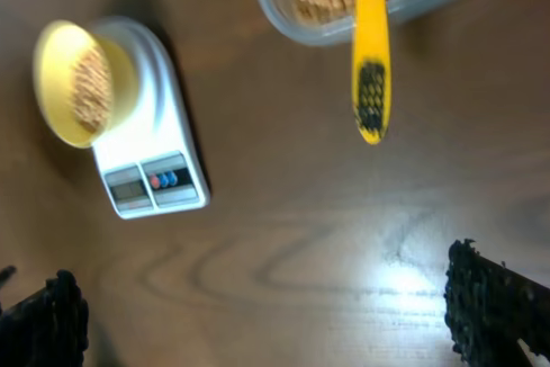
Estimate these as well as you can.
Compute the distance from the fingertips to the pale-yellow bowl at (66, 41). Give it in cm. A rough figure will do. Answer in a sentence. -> The gap from the gripper tips to the pale-yellow bowl is around 36 cm.
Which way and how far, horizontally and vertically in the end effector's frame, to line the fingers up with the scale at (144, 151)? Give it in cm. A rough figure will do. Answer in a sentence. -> To center the scale at (144, 151) on the tool axis, the gripper moves 12 cm left and 9 cm down.
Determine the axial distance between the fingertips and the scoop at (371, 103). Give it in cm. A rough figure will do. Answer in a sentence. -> The scoop at (371, 103) lies ahead of the gripper tips, along the gripper axis, by 14 cm.
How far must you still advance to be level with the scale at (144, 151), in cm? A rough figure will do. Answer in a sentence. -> The forward distance from the fingertips along the gripper's pointing direction to the scale is 30 cm.
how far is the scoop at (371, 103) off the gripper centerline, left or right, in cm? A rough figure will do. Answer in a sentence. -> Lining my fingers up with the scoop at (371, 103) takes a sideways move of 7 cm right.
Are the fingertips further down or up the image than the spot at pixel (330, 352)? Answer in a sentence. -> The fingertips are further up in the image.
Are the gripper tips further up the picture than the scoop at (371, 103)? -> No.
